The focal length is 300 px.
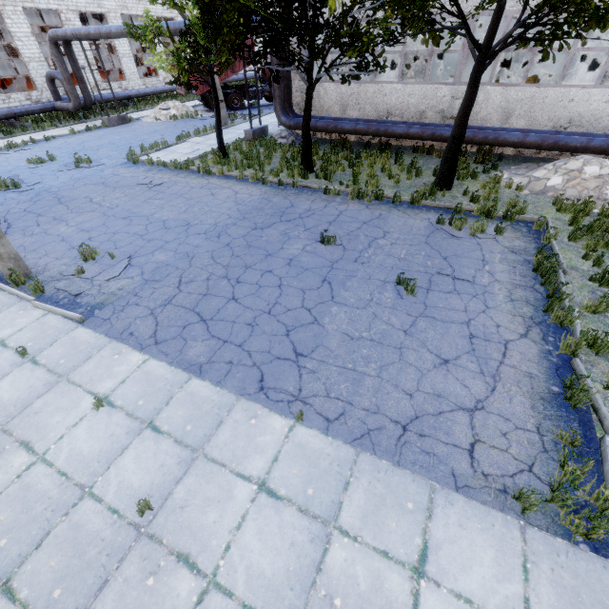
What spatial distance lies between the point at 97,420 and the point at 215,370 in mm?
1856

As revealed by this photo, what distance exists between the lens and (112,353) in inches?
224

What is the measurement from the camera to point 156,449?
14.2 feet

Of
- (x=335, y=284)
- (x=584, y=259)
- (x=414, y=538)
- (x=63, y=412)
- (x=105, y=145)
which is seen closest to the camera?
(x=414, y=538)

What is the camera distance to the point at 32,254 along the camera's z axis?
8.52 metres

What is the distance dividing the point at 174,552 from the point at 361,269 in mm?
6270

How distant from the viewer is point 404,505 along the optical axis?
3734mm

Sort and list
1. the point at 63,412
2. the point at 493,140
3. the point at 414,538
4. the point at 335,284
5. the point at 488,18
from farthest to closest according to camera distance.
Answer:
the point at 488,18, the point at 493,140, the point at 335,284, the point at 63,412, the point at 414,538

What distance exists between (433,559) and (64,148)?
2396 cm

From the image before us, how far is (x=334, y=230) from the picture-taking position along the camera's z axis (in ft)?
30.3

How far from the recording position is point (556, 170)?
11.1 metres

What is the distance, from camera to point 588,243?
8234 mm

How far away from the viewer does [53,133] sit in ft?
68.3

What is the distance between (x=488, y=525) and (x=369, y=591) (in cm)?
158

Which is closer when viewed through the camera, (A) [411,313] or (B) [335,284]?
(A) [411,313]

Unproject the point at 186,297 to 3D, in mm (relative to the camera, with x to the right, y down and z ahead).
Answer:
(-2673, -162, 6926)

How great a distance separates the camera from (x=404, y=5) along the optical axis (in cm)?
869

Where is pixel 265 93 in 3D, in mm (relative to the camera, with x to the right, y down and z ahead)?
(-3493, -18646, 26938)

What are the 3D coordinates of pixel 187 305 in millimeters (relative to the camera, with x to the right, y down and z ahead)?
(-2565, 31, 6699)

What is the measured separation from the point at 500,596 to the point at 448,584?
51 cm

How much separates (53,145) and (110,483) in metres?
22.5

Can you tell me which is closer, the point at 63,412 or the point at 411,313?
the point at 63,412

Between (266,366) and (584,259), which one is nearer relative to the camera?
(266,366)
